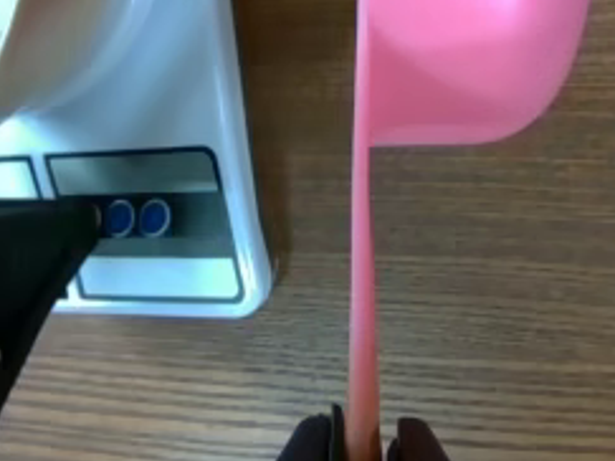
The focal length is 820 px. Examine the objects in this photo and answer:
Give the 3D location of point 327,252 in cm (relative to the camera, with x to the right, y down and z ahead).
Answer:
(0.7, 0.7, 28.0)

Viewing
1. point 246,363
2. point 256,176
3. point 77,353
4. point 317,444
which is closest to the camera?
point 317,444

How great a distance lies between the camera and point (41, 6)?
0.189 metres

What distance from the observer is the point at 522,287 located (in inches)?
10.10

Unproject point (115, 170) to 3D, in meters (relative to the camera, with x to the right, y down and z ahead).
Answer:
(-0.064, -0.020, 0.280)

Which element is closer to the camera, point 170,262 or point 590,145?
point 590,145

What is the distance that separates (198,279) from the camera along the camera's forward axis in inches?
11.18

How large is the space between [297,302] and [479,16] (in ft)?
0.638

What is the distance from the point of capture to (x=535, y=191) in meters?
0.247

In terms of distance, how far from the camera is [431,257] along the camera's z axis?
266 millimetres

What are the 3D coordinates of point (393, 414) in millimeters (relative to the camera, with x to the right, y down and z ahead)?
(30, 63, 287)

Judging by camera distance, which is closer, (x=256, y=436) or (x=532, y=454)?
(x=532, y=454)

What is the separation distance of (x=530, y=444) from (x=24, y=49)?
194mm

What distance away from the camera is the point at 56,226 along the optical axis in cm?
26.9

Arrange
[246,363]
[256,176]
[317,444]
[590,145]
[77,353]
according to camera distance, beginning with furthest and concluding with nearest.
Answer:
[77,353], [246,363], [256,176], [590,145], [317,444]

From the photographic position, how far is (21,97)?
0.216m

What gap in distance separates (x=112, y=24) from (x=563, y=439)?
0.190 m

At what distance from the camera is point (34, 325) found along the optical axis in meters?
0.263

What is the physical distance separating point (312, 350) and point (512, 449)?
2.95 inches

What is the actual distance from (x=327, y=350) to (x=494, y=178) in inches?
3.39

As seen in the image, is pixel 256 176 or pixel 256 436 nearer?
pixel 256 176

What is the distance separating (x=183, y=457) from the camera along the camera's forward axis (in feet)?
1.078

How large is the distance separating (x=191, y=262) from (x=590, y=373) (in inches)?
5.31
